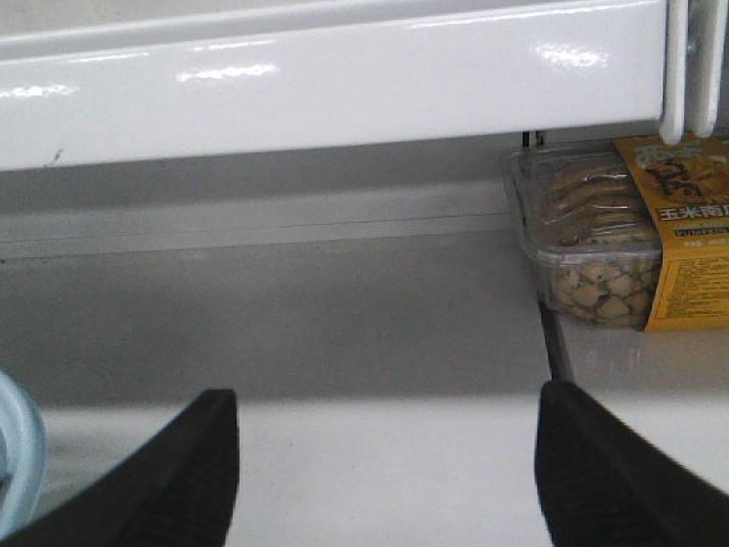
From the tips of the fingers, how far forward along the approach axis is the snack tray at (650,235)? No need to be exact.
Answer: 29 cm
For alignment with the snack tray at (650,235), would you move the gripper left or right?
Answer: right
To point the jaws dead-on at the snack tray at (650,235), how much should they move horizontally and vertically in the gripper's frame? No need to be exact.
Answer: right: 17 cm / down: 6 cm
